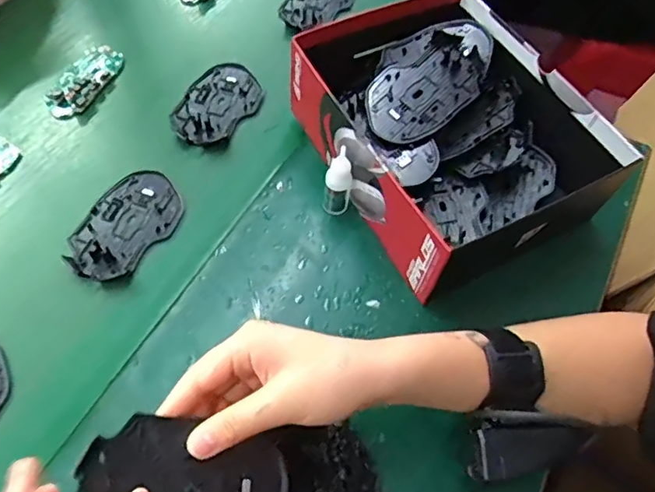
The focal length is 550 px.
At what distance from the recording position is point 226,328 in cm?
42.4

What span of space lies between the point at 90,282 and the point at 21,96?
257 mm

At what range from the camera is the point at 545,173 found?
1.584 feet

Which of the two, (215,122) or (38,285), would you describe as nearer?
(38,285)

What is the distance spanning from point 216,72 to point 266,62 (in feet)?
0.213

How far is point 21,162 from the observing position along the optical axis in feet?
1.680

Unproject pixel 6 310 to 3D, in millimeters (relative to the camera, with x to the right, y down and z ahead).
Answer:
(-257, 51, 440)

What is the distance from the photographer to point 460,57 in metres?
0.499

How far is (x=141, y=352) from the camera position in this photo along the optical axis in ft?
1.347

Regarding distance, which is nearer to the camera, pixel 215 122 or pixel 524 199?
pixel 524 199

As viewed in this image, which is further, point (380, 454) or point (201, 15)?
point (201, 15)

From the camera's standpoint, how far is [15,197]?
0.491m

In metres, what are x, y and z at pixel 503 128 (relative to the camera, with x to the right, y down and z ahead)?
(0.158, -0.105, 0.493)

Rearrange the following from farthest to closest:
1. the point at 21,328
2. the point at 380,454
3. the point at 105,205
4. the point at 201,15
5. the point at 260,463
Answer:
the point at 201,15
the point at 105,205
the point at 21,328
the point at 380,454
the point at 260,463

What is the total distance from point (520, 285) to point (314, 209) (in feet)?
0.696

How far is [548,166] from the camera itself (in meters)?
0.486

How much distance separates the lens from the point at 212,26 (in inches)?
24.77

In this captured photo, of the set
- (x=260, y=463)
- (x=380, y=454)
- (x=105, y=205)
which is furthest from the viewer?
(x=105, y=205)

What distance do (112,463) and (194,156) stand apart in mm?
302

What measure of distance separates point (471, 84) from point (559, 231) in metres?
0.154

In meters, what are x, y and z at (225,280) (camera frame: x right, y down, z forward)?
(-0.082, 0.028, 0.447)

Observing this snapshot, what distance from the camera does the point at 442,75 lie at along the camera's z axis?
49.9 cm

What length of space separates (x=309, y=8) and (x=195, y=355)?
0.426 m
